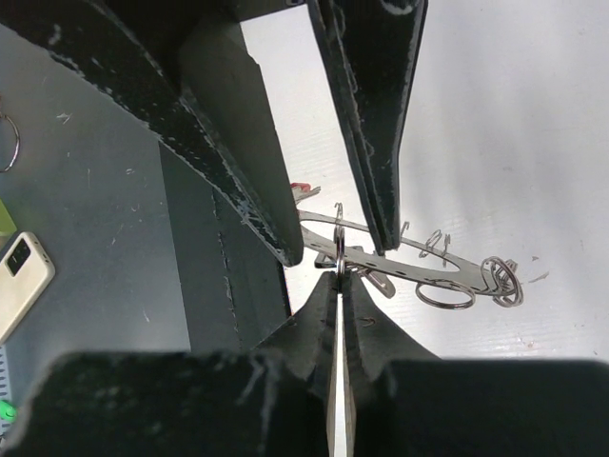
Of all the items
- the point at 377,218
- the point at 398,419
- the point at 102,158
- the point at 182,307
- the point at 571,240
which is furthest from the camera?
the point at 102,158

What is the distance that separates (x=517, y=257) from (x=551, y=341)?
73 millimetres

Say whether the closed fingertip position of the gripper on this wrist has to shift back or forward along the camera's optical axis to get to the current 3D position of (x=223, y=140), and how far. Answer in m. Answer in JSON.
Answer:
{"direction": "back", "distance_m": 0.049}

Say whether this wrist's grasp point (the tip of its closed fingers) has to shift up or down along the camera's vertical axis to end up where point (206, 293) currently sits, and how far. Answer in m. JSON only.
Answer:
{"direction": "down", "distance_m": 0.054}

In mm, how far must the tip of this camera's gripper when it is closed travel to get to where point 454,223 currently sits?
235

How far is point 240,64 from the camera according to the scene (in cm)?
12.0

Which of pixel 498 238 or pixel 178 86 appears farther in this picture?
pixel 498 238

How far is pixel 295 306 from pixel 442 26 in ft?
0.981

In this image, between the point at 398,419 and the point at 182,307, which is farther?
the point at 182,307

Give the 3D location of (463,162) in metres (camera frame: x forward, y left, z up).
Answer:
(0.348, -0.140, 0.058)

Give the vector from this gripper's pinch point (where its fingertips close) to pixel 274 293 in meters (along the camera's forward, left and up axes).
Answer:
(0.281, 0.043, -0.048)

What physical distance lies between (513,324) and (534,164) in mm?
135

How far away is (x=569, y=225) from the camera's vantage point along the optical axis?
12.21 inches

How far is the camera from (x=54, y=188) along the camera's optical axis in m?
0.586

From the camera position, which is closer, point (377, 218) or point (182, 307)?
point (377, 218)

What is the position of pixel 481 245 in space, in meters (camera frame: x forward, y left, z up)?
(0.340, -0.152, -0.014)

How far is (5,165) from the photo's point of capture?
0.636 metres

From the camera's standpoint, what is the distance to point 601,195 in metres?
0.301

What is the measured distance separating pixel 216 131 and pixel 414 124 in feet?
1.004

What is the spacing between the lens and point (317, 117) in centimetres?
41.2

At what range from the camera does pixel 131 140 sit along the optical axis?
0.524m

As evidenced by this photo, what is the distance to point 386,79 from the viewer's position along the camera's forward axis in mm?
84

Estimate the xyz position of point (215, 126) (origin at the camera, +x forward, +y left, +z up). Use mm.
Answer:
(97, 20, 24)

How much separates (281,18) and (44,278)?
45.2 cm

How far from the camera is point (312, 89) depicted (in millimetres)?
415

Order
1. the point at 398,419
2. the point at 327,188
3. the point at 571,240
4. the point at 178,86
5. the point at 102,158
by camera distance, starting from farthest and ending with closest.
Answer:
1. the point at 102,158
2. the point at 327,188
3. the point at 571,240
4. the point at 178,86
5. the point at 398,419

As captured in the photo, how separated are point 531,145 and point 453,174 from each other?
6.7 cm
